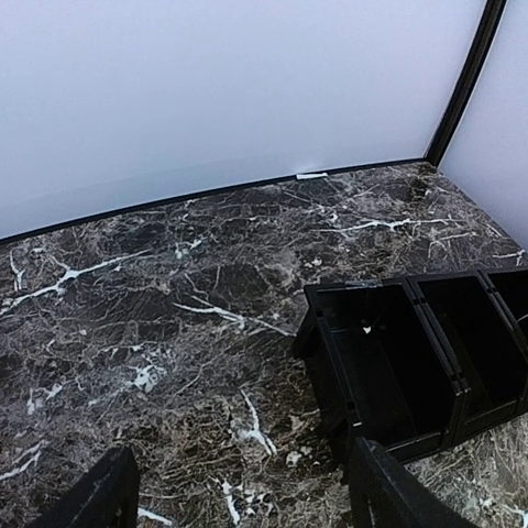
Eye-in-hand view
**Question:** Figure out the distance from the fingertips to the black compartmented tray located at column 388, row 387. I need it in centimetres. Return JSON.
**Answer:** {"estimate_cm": 32.8}

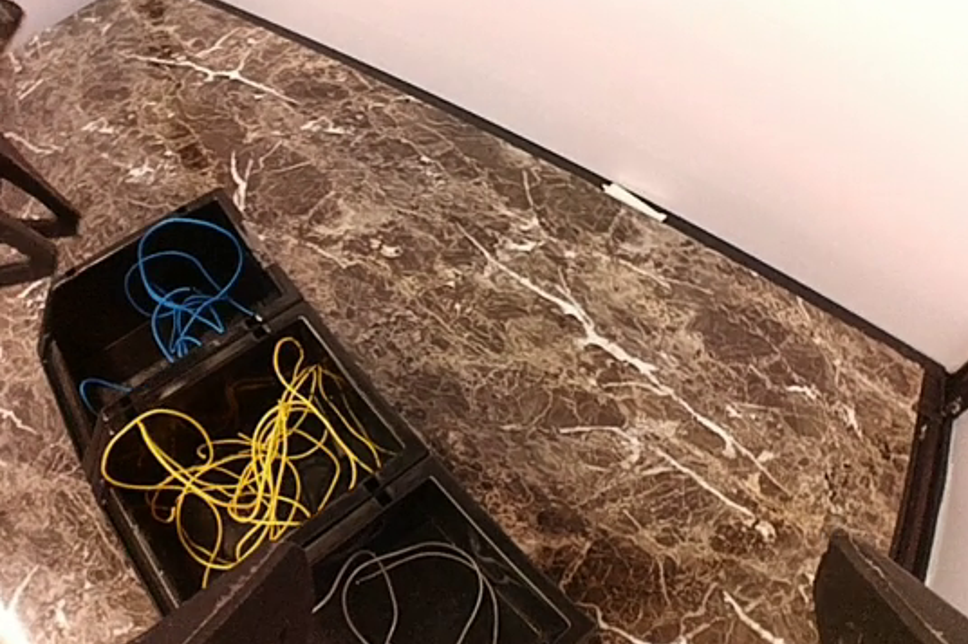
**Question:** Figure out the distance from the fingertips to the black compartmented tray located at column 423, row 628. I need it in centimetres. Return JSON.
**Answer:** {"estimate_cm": 27.3}

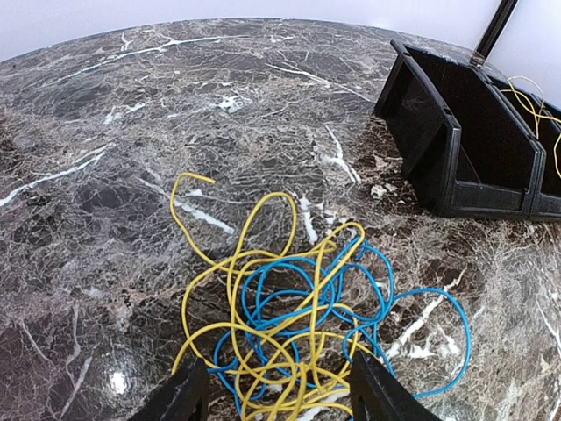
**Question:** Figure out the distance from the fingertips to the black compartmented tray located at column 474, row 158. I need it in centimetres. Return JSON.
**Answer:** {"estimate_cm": 30.6}

